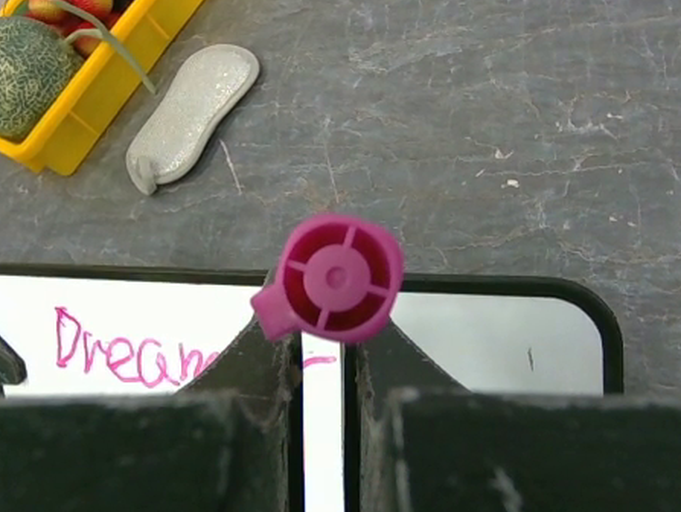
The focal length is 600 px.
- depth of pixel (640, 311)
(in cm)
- 31.7 centimeters
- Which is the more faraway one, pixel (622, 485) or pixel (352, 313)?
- pixel (352, 313)
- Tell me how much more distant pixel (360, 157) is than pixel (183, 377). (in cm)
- 18.2 centimeters
